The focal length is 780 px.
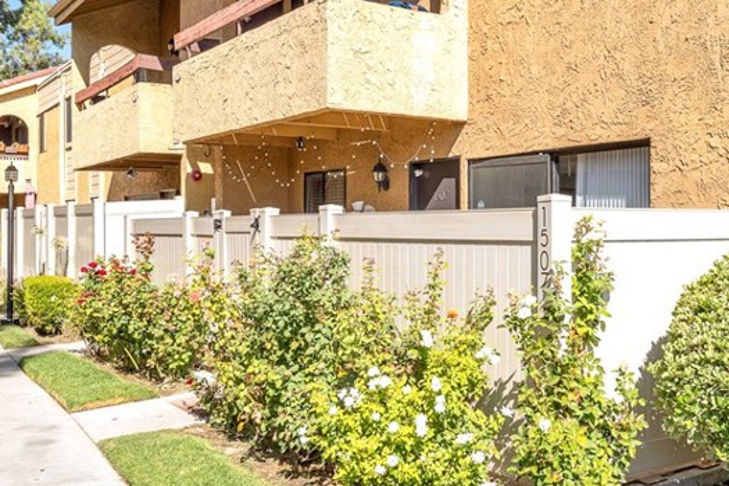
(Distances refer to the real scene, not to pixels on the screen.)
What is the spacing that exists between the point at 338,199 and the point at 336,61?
376 centimetres

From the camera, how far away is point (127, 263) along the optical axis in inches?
480

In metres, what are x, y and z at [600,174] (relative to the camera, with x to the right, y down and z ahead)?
(2.62, -0.77, 8.42)

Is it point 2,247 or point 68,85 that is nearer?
point 68,85

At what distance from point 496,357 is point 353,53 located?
4.88 m

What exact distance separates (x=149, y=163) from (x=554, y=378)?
13.2m

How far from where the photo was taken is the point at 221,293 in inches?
343

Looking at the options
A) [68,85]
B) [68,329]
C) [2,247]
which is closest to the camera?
[68,329]

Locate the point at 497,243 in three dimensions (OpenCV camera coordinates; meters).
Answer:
(0.98, 0.00, 5.63)

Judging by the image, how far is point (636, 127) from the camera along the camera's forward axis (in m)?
7.81

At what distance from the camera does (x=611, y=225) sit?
524 centimetres

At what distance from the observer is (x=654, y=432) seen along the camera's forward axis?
554 centimetres

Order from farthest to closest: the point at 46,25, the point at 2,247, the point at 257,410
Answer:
the point at 46,25 → the point at 2,247 → the point at 257,410

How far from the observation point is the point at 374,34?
9.43 metres

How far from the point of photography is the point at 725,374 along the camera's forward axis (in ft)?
14.8

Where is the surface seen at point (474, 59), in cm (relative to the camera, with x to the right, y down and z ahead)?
(144, -239, 1009)

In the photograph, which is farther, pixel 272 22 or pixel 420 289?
pixel 272 22

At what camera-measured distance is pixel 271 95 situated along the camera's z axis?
10301 millimetres

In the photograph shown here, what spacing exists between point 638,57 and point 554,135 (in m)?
1.40

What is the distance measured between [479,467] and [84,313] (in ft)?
27.3

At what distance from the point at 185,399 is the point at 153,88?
6.59m

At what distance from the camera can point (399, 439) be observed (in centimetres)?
510

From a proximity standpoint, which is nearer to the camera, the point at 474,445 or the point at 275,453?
the point at 474,445
